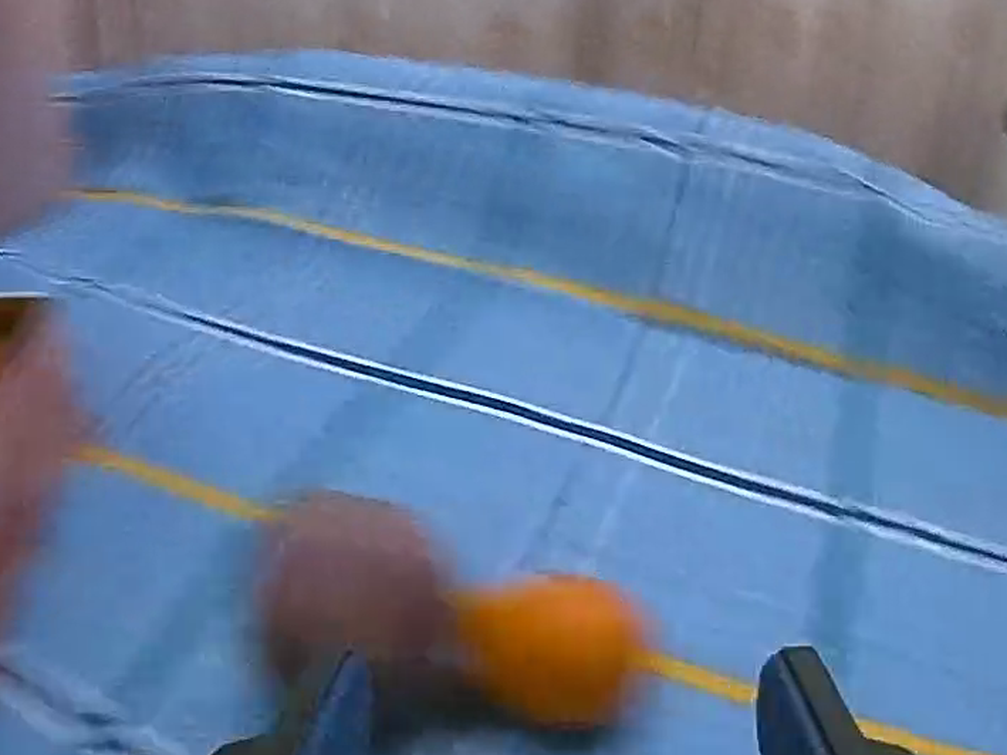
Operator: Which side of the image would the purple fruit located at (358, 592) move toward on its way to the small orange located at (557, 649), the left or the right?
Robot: Right.
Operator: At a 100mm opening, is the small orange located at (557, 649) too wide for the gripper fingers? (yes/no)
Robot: No.
